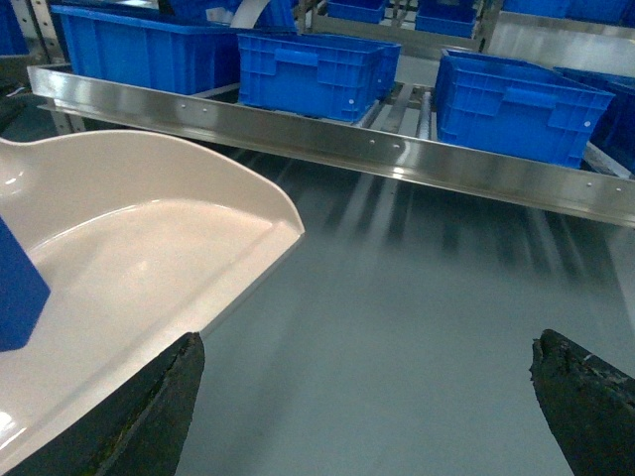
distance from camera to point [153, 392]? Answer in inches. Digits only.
3.0
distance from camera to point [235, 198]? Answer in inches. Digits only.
11.7
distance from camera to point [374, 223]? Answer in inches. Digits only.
45.7
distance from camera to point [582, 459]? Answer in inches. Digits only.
3.0
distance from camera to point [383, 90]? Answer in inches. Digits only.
52.2
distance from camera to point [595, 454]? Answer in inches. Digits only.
2.9
